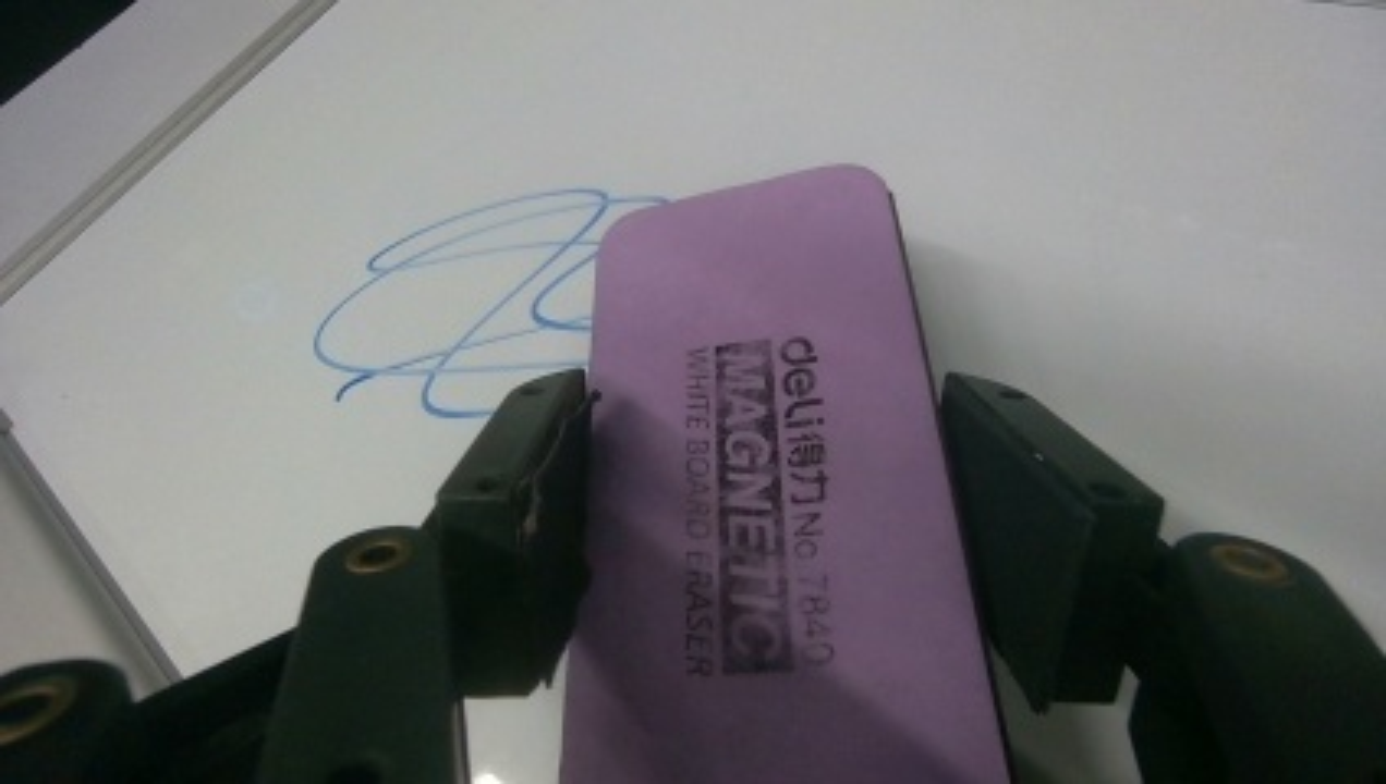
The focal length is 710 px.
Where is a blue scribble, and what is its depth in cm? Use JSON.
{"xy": [465, 318], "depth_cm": 16.7}
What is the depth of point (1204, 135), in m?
0.134
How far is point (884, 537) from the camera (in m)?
0.078
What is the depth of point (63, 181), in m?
0.278
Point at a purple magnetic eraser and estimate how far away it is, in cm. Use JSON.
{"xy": [776, 658], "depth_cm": 7.5}
